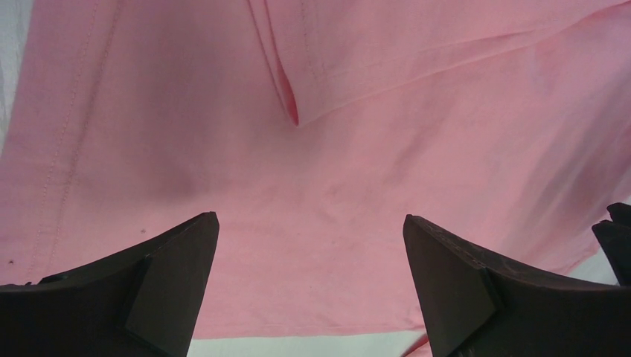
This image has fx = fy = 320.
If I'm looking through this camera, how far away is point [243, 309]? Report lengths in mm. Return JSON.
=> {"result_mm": 229}
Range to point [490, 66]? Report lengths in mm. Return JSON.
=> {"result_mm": 211}
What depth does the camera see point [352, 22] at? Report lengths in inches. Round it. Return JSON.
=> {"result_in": 6}
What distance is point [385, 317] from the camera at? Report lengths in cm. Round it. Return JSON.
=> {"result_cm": 32}
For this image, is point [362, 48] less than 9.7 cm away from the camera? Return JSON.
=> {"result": false}
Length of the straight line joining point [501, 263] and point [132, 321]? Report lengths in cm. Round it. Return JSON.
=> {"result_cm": 10}
